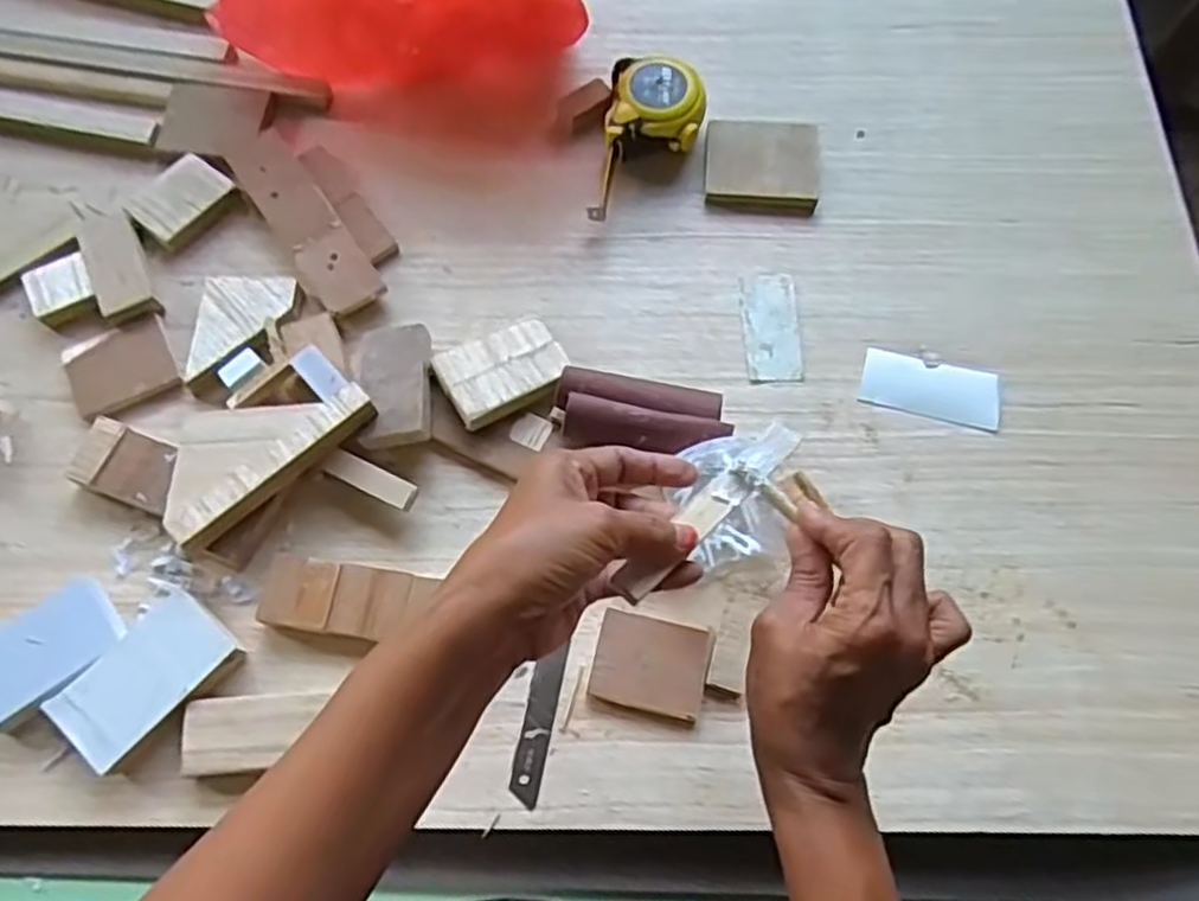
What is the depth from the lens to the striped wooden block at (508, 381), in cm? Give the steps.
Edge pixels: (447, 396), (559, 343)
Actual span parallel to the image plane ≈ 8.1 cm
Span in the image = √((559 - 447)² + (396 - 343)²) = 124 px
Focal length ≈ 830 px
Distance from the camera = focal length × actual span / span in the image = 830 × 8.1 / 124 = 54.2 cm
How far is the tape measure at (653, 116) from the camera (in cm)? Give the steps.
Edge pixels: (630, 57), (602, 220)
Actual span parallel to the image plane ≈ 11.9 cm
Span in the image = √((630 - 602)² + (220 - 57)²) = 165 px
Distance from the camera = focal length × actual span / span in the image = 830 × 11.9 / 165 = 59.9 cm
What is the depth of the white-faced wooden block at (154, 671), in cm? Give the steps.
Edge pixels: (69, 743), (216, 617)
Actual span parallel to the image plane ≈ 10.9 cm
Span in the image = √((216 - 69)² + (743 - 617)²) = 194 px
Distance from the camera = focal length × actual span / span in the image = 830 × 10.9 / 194 = 46.6 cm
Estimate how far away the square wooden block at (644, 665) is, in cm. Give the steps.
Edge pixels: (594, 651), (706, 678)
Actual span parallel to the image plane ≈ 6.6 cm
Span in the image = √((706 - 594)² + (678 - 651)²) = 115 px
Distance from the camera = focal length × actual span / span in the image = 830 × 6.6 / 115 = 47.6 cm
